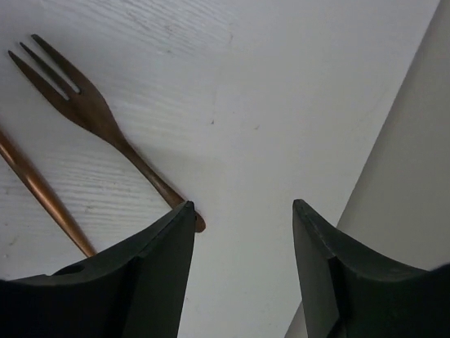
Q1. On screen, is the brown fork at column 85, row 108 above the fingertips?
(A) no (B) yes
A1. B

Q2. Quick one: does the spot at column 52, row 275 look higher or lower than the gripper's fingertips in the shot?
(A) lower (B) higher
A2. A

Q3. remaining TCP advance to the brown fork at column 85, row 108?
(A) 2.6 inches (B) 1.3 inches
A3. A

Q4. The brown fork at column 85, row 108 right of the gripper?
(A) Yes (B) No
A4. B

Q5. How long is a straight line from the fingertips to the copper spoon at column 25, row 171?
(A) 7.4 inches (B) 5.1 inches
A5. B

